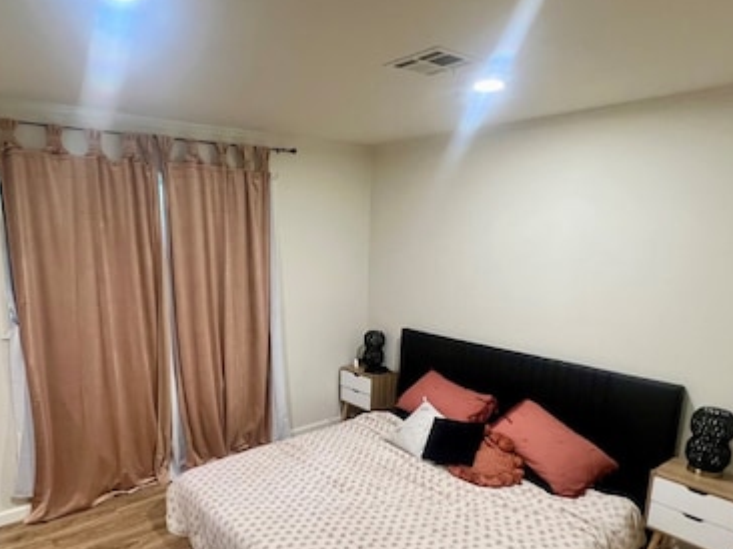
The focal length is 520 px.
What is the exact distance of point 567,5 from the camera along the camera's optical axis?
1.77 m

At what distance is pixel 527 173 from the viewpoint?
3436mm

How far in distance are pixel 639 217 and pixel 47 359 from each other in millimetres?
3341

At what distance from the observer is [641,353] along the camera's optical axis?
2966mm

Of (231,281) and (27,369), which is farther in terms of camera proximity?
(231,281)

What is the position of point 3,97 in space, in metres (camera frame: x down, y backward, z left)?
(-0.89, -2.60, 1.87)

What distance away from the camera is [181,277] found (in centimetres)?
331

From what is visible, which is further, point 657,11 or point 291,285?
point 291,285

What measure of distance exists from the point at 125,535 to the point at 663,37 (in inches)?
130

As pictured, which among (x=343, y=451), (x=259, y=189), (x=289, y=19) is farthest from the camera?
(x=259, y=189)

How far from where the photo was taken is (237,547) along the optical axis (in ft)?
6.99

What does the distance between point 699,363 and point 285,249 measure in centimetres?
260

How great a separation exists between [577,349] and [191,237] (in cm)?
247

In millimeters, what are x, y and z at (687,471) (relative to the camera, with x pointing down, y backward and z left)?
(964, -2603, -1515)

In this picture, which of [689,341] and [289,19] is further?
[689,341]

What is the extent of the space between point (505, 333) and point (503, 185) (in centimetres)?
95

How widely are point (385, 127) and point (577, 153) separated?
115cm

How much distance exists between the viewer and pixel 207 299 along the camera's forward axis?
3.42m

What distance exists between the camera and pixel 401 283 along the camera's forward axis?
166 inches

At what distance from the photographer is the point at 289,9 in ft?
5.61

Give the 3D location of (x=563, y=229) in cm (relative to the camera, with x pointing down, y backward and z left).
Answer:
(-23, -327, -112)

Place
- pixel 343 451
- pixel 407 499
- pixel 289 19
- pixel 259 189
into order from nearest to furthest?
pixel 289 19
pixel 407 499
pixel 343 451
pixel 259 189

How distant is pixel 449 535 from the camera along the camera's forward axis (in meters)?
2.25
